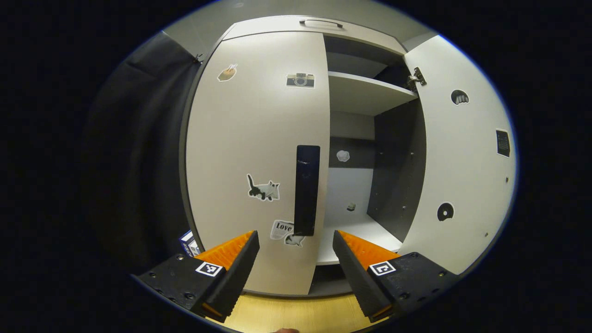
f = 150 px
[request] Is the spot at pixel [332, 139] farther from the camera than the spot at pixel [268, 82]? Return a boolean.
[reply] true
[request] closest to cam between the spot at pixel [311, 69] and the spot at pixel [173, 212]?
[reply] the spot at pixel [311, 69]
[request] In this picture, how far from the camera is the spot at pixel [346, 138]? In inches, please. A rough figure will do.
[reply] approx. 20in
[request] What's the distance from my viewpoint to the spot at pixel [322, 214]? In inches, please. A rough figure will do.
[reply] approx. 9in
